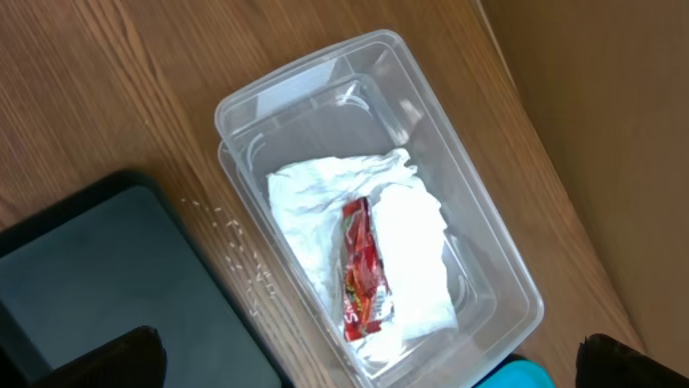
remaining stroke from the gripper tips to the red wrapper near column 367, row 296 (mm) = 258
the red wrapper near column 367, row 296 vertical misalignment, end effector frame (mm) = down 192
